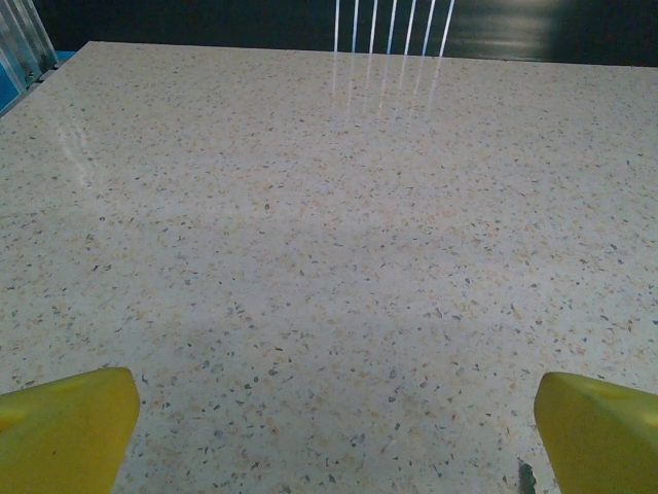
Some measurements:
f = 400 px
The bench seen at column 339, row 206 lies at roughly 0.26 m from the camera.
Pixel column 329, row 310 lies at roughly 0.20 m from the camera.
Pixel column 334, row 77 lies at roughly 0.38 m from the camera.
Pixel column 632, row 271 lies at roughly 0.23 m from the camera.
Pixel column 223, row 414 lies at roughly 0.17 m from the camera.
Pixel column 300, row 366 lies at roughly 0.18 m from the camera.
